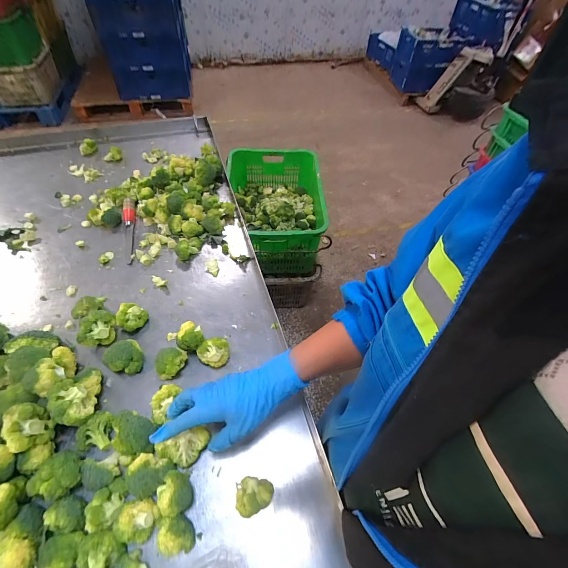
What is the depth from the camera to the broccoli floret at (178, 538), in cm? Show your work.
Edges: (176, 516), (176, 555)
Physical size across the view ≈ 4.8 cm
Apparent size = 555 - 516 = 39 px
Focal length ≈ 300 px
Distance = focal length * physical size / apparent size = 300 * 4.8 / 39 = 36.9 cm
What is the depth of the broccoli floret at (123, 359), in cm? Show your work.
Edges: (102, 358), (144, 358)
Physical size across the view ≈ 7.0 cm
Apparent size = 144 - 102 = 42 px
Distance = focal length * physical size / apparent size = 300 * 7.0 / 42 = 50.0 cm
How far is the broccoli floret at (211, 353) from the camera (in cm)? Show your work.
Edges: (196, 353), (230, 353)
Physical size across the view ≈ 5.7 cm
Apparent size = 230 - 196 = 34 px
Distance = focal length * physical size / apparent size = 300 * 5.7 / 34 = 50.3 cm
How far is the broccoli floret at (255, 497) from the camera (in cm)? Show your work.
Edges: (249, 476), (249, 518)
Physical size across the view ≈ 5.5 cm
Apparent size = 518 - 476 = 42 px
Distance = focal length * physical size / apparent size = 300 * 5.5 / 42 = 39.3 cm
